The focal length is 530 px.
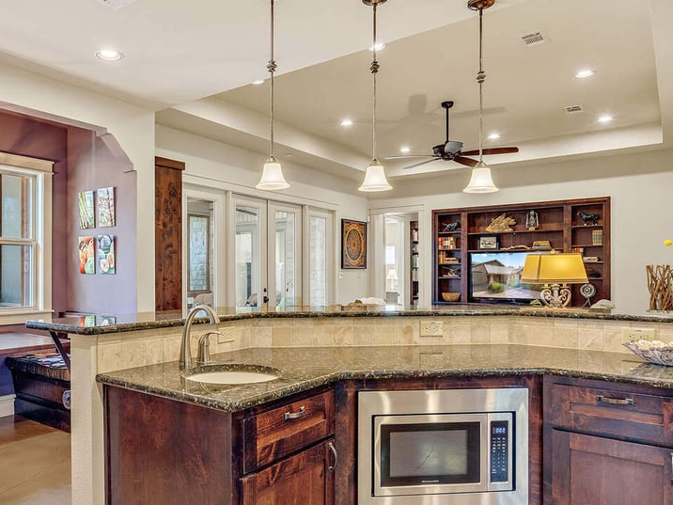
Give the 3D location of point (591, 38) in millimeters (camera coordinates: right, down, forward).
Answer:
(1731, -1482, 4119)

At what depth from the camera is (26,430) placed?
407 cm

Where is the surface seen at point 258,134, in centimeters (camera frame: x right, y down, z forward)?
(-83, -121, 546)

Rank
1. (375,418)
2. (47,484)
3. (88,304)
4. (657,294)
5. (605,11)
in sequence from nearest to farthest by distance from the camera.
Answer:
(375,418) < (47,484) < (605,11) < (88,304) < (657,294)

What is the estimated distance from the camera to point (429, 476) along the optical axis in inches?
86.2

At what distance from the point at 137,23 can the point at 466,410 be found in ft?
8.47

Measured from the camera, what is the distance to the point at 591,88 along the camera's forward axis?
5.25 m

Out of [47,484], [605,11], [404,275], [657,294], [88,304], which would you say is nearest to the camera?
[47,484]

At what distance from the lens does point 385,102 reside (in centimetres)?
538

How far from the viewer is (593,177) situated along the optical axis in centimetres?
724

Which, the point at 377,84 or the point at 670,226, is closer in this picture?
the point at 377,84

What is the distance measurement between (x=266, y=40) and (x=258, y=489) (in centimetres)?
257

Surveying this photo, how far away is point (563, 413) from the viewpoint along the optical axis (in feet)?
7.33

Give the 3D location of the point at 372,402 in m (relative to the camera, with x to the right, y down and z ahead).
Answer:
(0.13, 0.59, 2.12)

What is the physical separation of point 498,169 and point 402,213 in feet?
5.08

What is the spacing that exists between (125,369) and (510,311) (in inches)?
78.2

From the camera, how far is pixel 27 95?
337 centimetres

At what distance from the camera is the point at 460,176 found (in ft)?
26.5

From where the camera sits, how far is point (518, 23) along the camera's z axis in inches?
148

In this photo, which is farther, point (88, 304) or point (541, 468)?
point (88, 304)

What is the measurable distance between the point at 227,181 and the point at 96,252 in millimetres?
1717

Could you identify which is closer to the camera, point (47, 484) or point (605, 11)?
point (47, 484)

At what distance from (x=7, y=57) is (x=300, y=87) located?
96.2 inches
